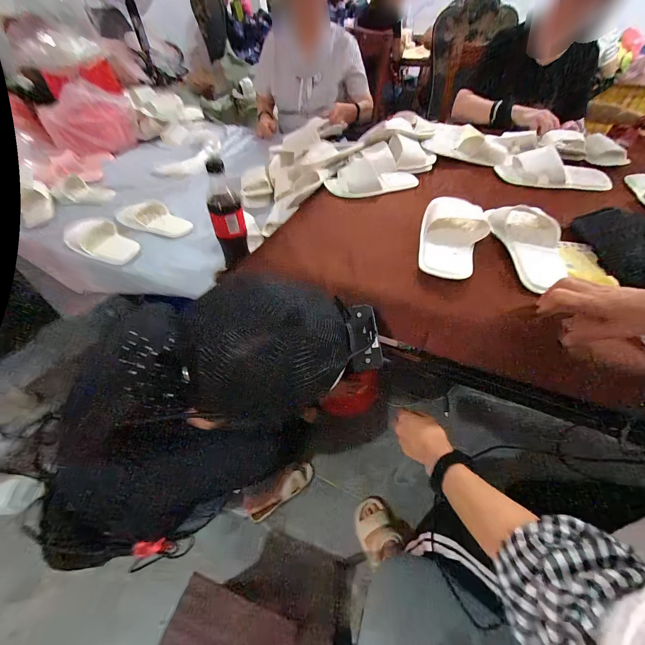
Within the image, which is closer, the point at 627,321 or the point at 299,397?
the point at 627,321

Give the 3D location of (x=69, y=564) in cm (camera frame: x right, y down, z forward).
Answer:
(-50.3, 48.0, 58.1)

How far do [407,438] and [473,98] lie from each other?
1217 millimetres

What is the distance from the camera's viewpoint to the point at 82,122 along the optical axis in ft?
3.23

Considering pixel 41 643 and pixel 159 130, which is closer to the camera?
pixel 41 643

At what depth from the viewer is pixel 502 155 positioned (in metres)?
0.81

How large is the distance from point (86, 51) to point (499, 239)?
1.57 meters

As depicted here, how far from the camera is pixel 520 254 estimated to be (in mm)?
540

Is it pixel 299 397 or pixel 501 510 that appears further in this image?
pixel 299 397

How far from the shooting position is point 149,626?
0.78 m

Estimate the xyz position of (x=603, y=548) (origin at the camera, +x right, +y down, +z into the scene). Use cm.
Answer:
(20.2, 16.3, 21.0)

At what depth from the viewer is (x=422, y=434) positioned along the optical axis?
44.8 cm

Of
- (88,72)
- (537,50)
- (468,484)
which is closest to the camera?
(468,484)

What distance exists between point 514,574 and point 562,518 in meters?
0.06

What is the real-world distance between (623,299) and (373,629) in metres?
0.65

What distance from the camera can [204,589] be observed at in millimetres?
621

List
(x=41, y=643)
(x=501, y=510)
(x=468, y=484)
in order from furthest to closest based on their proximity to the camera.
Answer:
(x=41, y=643) → (x=468, y=484) → (x=501, y=510)

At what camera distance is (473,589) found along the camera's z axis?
484mm

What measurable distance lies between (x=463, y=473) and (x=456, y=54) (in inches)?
93.46

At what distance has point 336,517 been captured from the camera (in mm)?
925

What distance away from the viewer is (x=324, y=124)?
3.635 feet

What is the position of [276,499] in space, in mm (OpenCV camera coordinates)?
(-144, 554, 912)

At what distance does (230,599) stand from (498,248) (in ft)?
2.92
